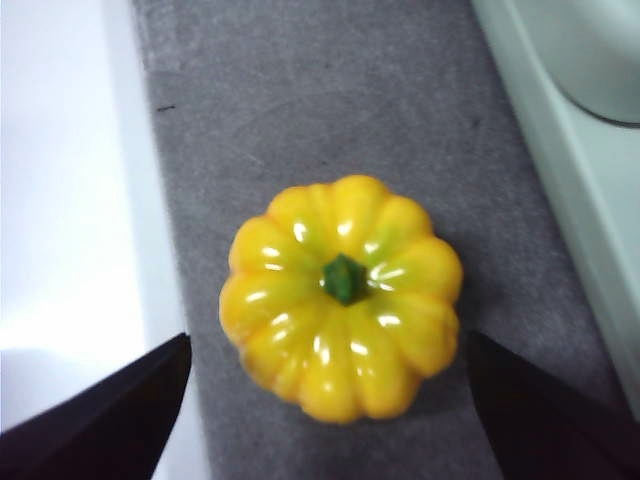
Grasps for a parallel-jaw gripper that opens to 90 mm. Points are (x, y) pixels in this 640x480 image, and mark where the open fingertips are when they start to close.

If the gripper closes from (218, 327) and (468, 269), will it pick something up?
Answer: Yes

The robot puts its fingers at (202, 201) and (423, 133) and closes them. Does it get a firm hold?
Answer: No

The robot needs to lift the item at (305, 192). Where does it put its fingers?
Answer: [[222, 346], [460, 243]]

